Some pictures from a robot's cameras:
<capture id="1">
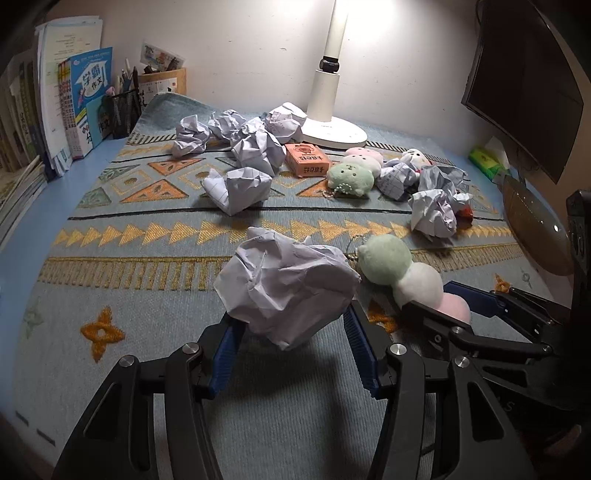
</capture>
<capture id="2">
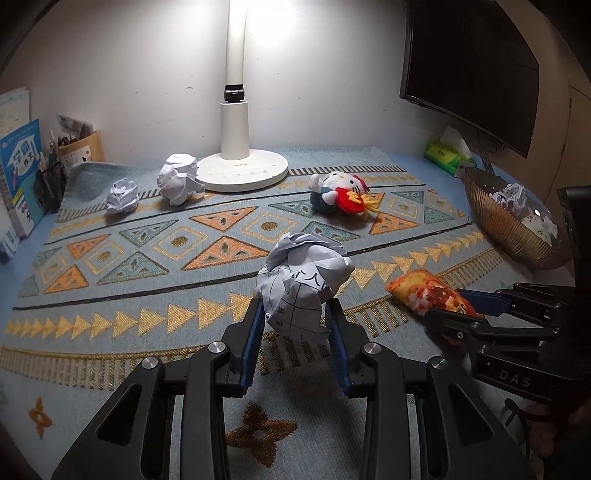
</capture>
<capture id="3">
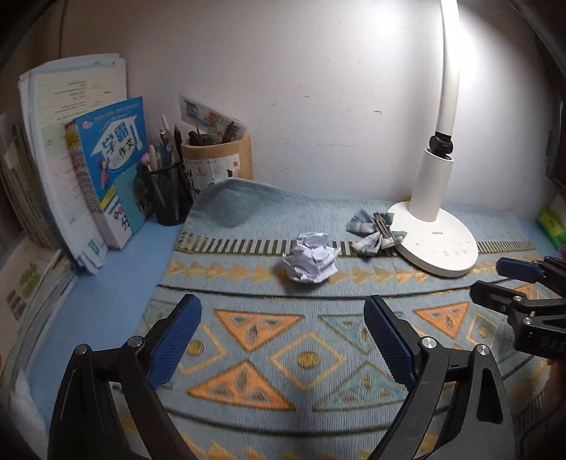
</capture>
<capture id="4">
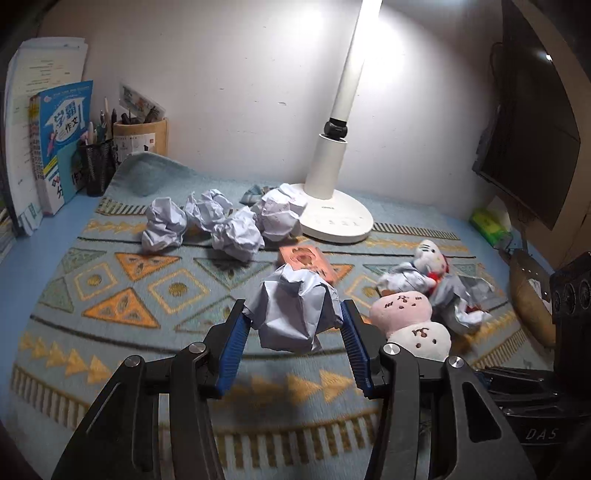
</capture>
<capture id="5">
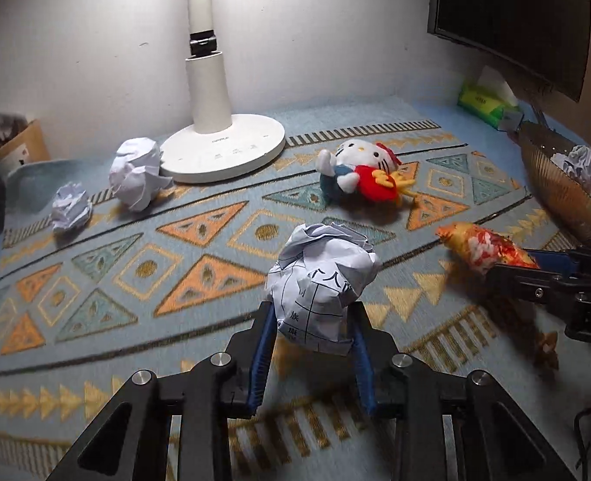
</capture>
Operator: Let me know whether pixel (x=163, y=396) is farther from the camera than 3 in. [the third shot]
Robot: Yes.
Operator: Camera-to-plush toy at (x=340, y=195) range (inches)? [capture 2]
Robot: About 9.5 in.
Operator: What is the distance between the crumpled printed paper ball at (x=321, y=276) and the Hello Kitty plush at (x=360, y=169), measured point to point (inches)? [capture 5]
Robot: About 5.3 in.
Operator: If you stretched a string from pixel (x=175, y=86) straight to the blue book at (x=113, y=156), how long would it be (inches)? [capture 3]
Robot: About 5.5 in.
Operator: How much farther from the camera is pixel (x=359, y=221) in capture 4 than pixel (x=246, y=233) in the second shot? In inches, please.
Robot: 3.7 in.
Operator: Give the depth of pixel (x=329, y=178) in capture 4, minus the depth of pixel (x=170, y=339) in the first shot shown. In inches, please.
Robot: 8.6 in.
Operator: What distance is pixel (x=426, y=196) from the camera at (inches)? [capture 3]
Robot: About 9.8 in.
